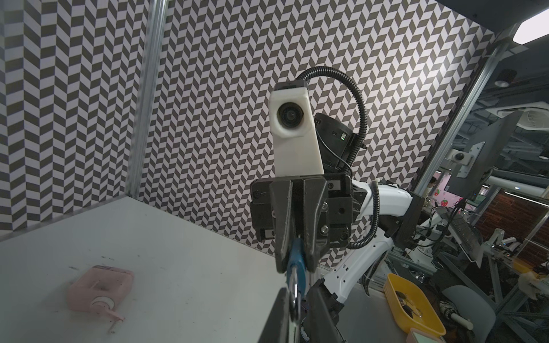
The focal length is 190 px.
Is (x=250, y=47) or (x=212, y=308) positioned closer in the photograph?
(x=212, y=308)

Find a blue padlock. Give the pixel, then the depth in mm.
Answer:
[297, 261], 109 mm

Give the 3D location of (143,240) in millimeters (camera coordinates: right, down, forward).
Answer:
(-452, 143, 564)

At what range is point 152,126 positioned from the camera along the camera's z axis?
0.699 m

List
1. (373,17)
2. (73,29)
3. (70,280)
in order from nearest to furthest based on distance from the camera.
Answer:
(70,280)
(73,29)
(373,17)

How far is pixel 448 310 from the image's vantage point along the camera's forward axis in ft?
3.081

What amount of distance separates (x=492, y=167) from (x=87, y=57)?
1.038 metres

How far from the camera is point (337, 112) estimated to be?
25.95 inches

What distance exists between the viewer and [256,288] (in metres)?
0.582

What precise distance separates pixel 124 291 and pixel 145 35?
2.228 feet

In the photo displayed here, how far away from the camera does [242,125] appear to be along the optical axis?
68.6cm

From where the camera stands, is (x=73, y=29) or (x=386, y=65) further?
(x=386, y=65)

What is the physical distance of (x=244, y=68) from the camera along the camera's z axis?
635mm

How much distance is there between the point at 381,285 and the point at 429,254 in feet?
1.850

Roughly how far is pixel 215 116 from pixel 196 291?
0.524m

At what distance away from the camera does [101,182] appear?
2.066 feet

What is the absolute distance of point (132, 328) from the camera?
1.242 feet

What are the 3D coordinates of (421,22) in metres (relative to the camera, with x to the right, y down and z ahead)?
(0.376, -0.472, 0.582)
